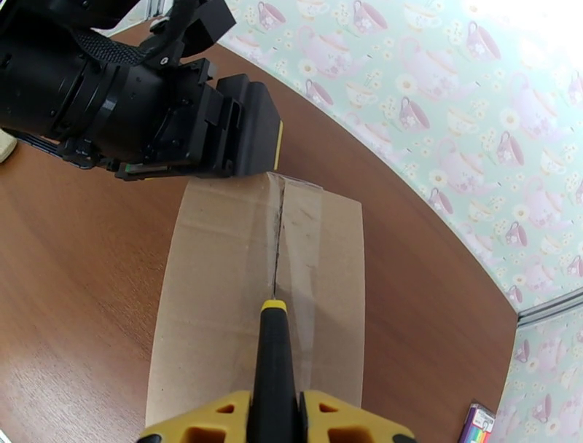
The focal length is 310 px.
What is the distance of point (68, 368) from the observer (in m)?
0.244

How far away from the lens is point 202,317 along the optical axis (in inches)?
6.61

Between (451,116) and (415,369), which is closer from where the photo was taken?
(415,369)

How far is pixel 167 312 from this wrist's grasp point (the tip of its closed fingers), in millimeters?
100

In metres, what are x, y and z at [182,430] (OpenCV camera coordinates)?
(-0.024, 0.045, 0.061)

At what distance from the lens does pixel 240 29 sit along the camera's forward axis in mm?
504

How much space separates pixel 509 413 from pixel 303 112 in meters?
0.760

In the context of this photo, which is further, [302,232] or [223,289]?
[302,232]

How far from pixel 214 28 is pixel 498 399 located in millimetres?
729

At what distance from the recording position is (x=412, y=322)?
417 mm

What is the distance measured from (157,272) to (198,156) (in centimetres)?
22.0

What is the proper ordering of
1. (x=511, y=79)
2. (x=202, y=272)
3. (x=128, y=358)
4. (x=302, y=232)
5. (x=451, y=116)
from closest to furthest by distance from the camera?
(x=202, y=272) → (x=302, y=232) → (x=128, y=358) → (x=511, y=79) → (x=451, y=116)

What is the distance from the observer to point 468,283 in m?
0.500

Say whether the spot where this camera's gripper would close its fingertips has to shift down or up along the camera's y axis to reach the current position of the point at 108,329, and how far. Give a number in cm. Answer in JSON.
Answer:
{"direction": "down", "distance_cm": 4.1}

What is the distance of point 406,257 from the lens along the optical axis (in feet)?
1.504

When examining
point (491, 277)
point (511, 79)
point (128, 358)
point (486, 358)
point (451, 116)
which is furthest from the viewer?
point (491, 277)

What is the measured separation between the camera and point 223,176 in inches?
6.32

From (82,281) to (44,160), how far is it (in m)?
0.190

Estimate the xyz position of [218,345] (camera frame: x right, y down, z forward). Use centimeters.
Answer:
(-3.5, 5.7, 16.5)

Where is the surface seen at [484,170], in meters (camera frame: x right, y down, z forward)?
(0.366, -0.135, 0.446)

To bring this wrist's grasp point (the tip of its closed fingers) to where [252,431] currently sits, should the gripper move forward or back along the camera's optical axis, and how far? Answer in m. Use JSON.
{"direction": "back", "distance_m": 0.023}

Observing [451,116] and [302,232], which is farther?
[451,116]

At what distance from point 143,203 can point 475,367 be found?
596 mm

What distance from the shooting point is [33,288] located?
10.10 inches

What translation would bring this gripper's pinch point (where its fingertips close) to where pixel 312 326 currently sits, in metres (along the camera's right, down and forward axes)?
(0.018, 0.002, 0.099)

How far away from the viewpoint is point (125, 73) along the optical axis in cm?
11.1

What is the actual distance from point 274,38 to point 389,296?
50.6cm
